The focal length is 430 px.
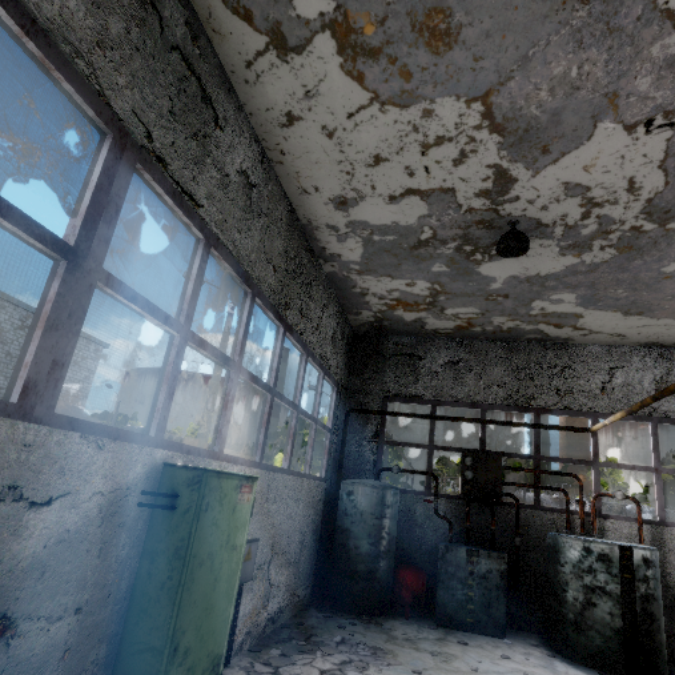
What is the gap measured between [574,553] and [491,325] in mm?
5331

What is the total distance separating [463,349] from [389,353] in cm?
206

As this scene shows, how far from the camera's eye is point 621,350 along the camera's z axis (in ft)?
35.0

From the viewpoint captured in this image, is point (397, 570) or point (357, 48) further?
point (397, 570)

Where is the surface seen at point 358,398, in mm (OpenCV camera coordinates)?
(621, 1738, 11785)

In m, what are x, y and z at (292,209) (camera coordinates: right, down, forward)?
(-0.74, -2.13, 7.37)

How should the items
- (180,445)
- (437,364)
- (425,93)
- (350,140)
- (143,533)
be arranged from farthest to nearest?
1. (437,364)
2. (350,140)
3. (425,93)
4. (180,445)
5. (143,533)

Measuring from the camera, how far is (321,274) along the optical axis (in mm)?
9102

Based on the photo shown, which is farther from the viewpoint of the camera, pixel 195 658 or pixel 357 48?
pixel 357 48

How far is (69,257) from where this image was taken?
3250 mm

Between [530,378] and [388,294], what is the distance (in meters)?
4.50

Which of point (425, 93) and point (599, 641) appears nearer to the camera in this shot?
point (425, 93)

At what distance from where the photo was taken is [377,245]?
26.6 ft

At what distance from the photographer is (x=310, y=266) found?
331 inches

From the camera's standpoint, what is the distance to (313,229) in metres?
7.93

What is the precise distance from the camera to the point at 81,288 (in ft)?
11.0

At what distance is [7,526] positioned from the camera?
2.76 meters

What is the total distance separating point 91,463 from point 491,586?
8477 millimetres

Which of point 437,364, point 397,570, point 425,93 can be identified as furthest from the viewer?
point 437,364

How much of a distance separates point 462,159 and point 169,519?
5.62 metres

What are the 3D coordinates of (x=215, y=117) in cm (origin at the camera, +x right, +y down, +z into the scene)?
(-137, -246, 501)

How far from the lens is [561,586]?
794 cm

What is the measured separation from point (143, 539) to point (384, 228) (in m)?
5.88
